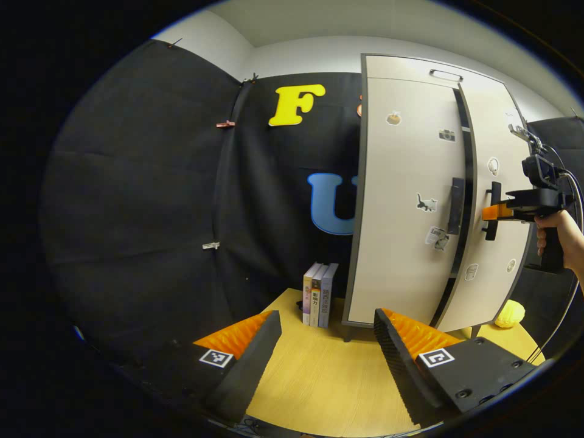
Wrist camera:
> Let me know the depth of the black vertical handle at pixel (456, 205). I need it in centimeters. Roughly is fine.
31 centimeters.
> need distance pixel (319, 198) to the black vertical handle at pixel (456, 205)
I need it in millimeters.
My estimate is 613 millimeters.
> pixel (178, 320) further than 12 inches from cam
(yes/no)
Yes.
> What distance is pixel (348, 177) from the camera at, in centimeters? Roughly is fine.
About 81 centimeters.
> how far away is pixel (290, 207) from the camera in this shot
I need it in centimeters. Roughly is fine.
Its depth is about 92 centimeters.
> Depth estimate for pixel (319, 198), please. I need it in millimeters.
Maybe 870 millimeters.
